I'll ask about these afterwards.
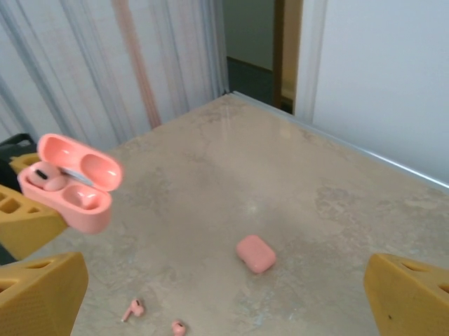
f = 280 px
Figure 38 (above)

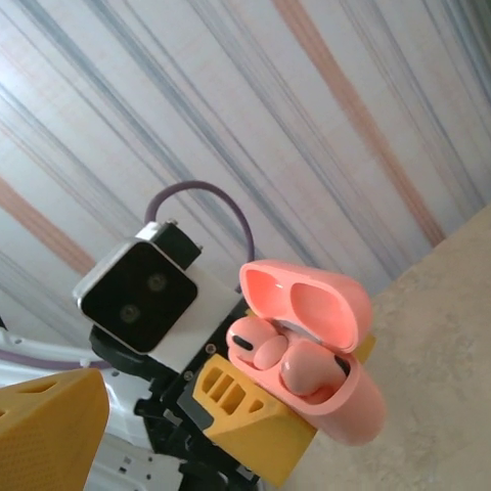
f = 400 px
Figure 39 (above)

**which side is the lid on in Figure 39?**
right

